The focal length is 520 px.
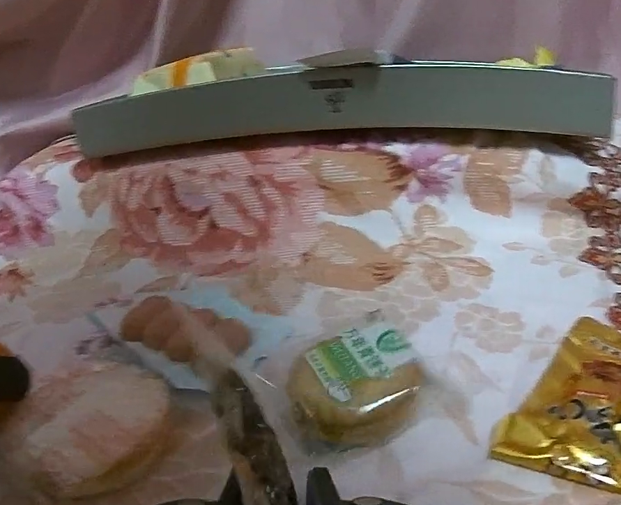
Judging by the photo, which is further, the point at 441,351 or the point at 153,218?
the point at 153,218

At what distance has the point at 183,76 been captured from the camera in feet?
1.07

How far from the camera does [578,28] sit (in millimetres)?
542

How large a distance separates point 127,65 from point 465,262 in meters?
0.42

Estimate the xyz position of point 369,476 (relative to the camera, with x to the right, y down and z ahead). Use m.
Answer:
(0.021, 0.076, 0.165)

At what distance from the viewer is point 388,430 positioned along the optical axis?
0.18 metres

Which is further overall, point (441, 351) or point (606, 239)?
point (606, 239)

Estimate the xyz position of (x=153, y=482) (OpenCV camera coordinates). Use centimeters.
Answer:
(-5.7, 8.2, 16.7)

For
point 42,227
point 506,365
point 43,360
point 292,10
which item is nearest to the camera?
point 506,365

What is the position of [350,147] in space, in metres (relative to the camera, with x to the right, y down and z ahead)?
(0.024, -0.064, 0.308)

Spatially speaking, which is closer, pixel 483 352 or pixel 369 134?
pixel 483 352

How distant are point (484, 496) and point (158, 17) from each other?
19.73 inches

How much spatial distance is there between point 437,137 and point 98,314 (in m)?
0.22

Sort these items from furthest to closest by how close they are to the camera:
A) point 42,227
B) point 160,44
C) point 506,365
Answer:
point 160,44, point 42,227, point 506,365

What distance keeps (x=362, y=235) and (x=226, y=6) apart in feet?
1.36

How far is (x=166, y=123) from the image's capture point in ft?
1.03

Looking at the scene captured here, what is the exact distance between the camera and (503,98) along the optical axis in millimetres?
267

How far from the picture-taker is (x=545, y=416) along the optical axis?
17.0 cm

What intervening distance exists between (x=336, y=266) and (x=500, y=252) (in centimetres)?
9.5

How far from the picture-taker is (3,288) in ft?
0.99

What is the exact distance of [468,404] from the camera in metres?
0.19

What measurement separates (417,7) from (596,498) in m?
0.52

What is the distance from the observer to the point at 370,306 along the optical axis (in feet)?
0.83
